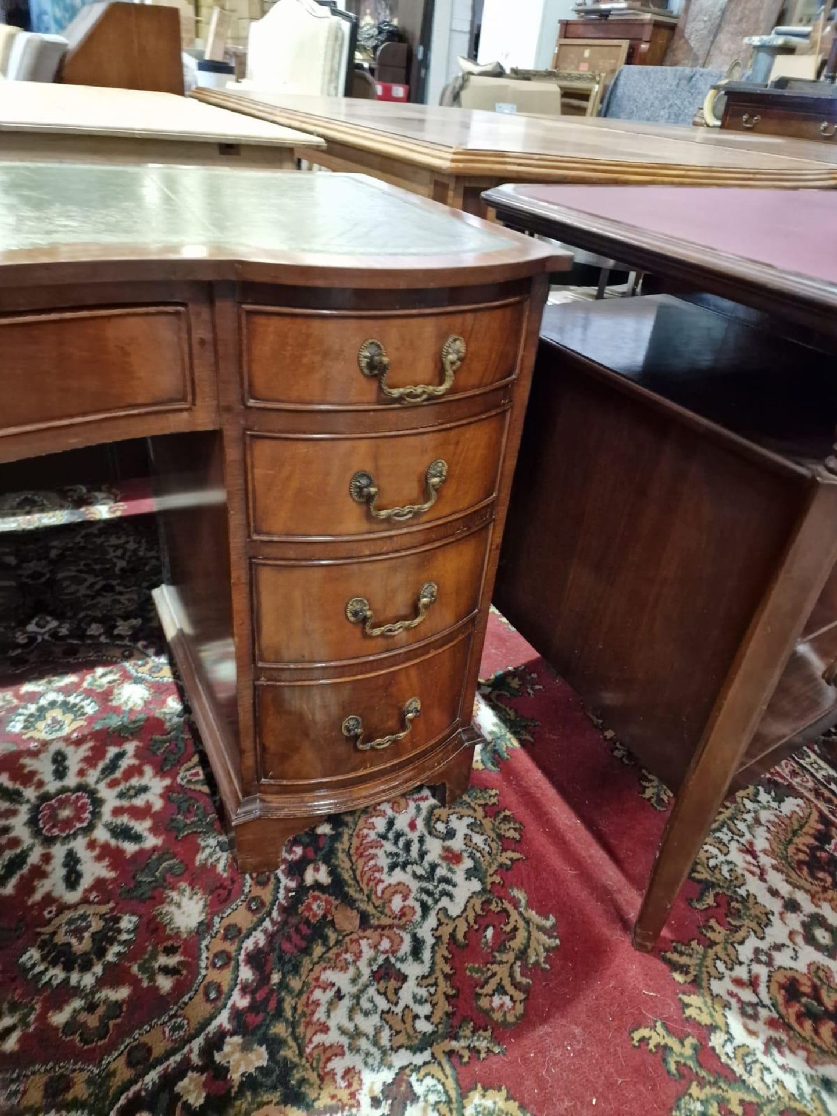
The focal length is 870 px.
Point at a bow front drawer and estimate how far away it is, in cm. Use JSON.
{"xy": [376, 355], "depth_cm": 91.2}
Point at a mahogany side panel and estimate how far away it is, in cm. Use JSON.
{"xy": [635, 557], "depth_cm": 109.8}
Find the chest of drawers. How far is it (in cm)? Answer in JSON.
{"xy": [354, 540], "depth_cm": 99.1}
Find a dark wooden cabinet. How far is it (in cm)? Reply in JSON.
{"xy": [632, 30], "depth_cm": 433.1}
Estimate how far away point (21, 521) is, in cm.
170.8
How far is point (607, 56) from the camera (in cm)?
446.6
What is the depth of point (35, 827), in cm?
119.8
